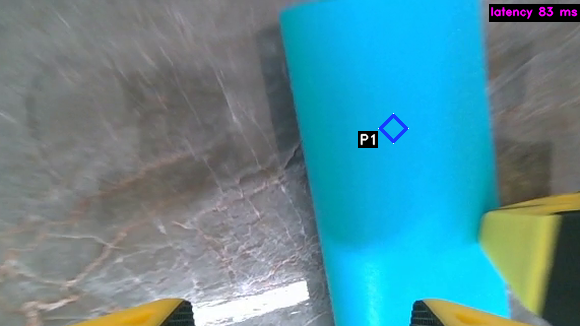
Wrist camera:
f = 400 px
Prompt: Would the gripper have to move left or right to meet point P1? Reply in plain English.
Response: Easy: right.

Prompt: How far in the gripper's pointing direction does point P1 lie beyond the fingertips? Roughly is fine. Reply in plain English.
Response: 5 cm more.

